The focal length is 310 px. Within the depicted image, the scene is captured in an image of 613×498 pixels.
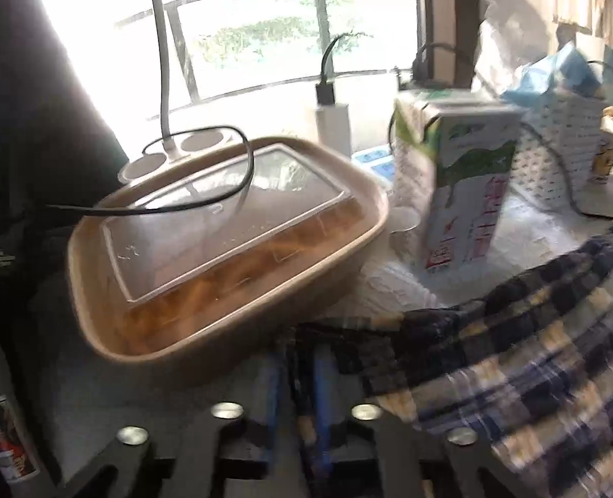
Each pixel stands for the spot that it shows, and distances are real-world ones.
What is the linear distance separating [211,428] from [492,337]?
0.442 ft

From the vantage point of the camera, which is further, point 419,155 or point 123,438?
point 419,155

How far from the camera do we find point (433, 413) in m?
0.110

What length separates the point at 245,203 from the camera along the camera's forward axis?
0.474 ft

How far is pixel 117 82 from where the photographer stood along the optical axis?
116.5 centimetres

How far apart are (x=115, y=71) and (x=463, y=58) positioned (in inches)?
62.02

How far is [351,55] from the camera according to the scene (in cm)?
150.6

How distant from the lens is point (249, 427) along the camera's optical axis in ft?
0.237

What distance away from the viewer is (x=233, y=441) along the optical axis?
0.067 meters

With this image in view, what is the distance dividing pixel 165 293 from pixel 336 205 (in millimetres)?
88

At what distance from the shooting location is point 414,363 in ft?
0.418

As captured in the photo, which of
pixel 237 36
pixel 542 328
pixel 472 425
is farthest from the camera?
pixel 237 36

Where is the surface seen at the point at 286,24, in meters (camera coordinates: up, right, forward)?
(1.165, -0.092, 1.277)

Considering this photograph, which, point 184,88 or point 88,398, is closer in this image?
point 88,398

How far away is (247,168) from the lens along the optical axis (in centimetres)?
16.5

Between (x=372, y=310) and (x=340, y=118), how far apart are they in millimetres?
131

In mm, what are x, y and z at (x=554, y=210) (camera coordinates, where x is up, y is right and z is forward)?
(40, 225, 211)
